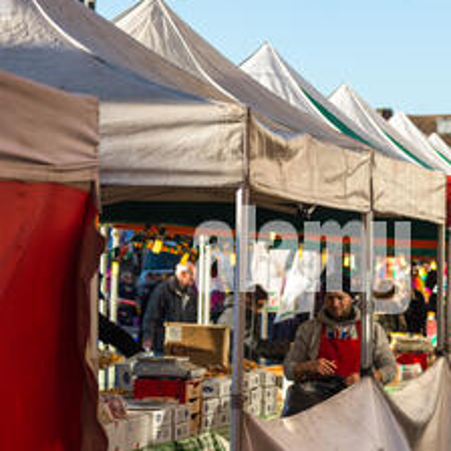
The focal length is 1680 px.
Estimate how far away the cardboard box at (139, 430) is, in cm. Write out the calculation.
Opposite edges: (138, 411), (139, 448)
Physical size ≈ 18.0 cm
Apparent size = sqrt((139 - 138)^2 + (448 - 411)^2) = 37 px
Distance from the camera = focal length * physical size / apparent size = 1680 * 18.0 / 37 = 817.3 cm
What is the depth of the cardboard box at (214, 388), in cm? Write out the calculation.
Opposite edges: (202, 387), (230, 387)
Physical size ≈ 16.5 cm
Apparent size = 230 - 202 = 28 px
Distance from the camera = focal length * physical size / apparent size = 1680 * 16.5 / 28 = 990.0 cm
